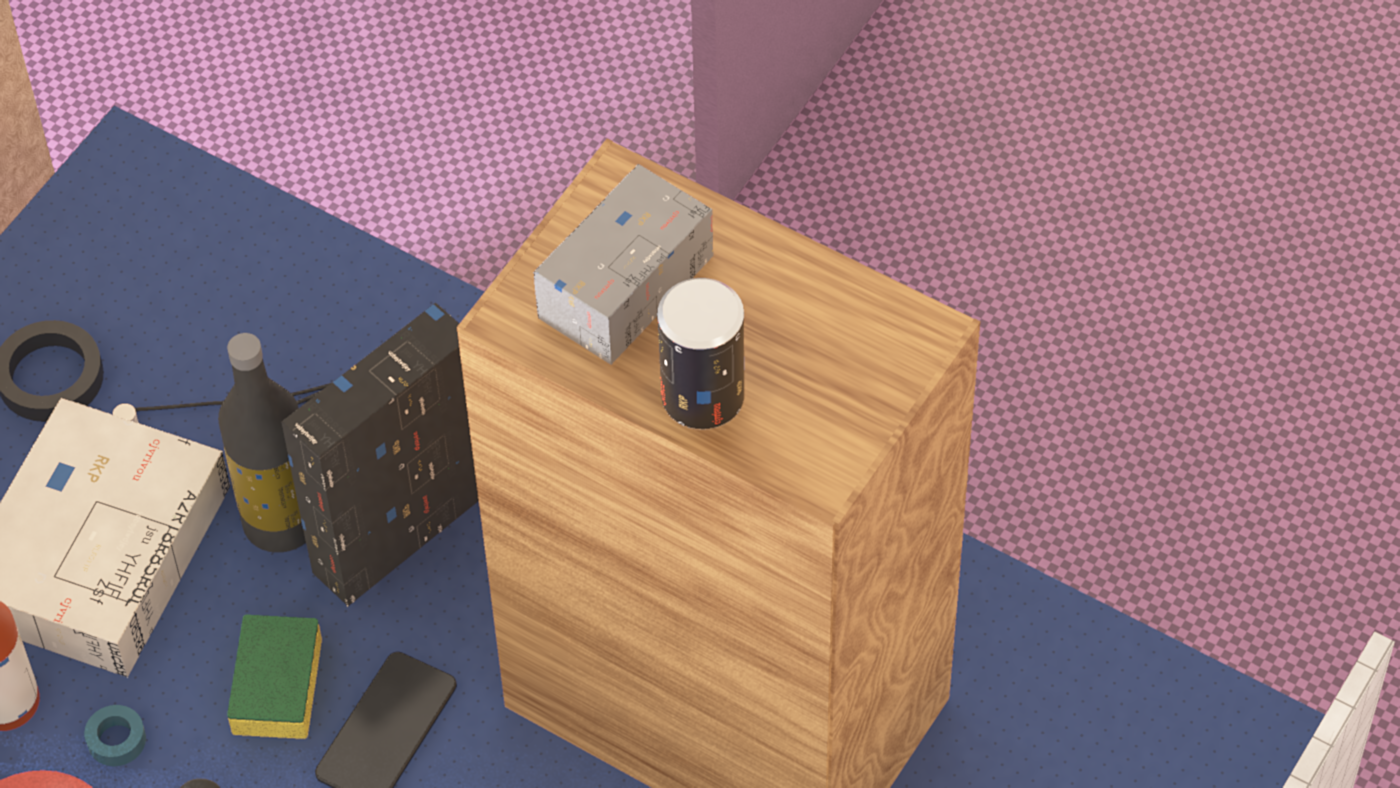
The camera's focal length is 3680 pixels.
Does the gap between the lens and the can near 701,353 exceed 7 m?
=> No
How much farther into the scene does the point at 988,361 lie than the point at 331,704? Reply in plain English.
=> The point at 988,361 sits 1.22 m further back.
Find the distance between the sponge near 274,676 and the camera. Reply in plain English.
=> It's 3.46 m away.
